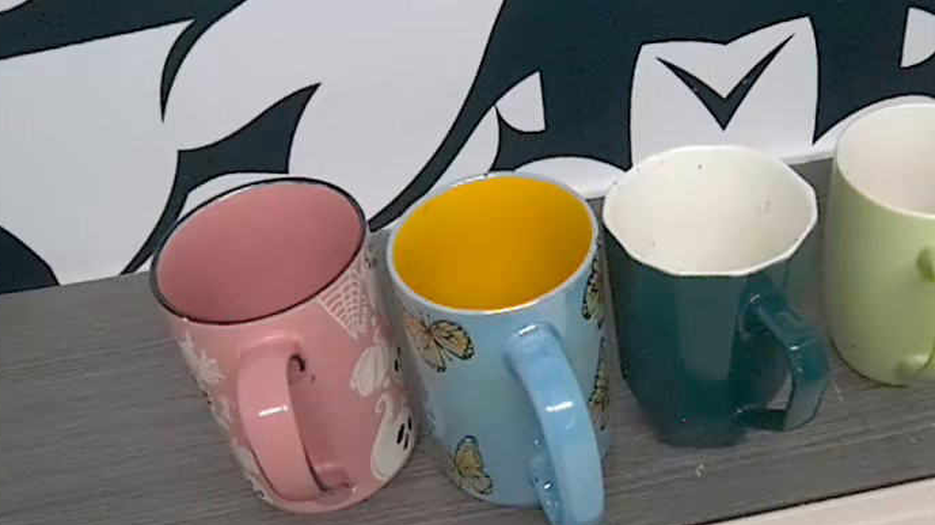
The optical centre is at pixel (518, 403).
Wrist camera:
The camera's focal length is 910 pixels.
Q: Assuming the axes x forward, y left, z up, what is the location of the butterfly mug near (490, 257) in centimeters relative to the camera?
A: [40.3, 2.9, 5.0]
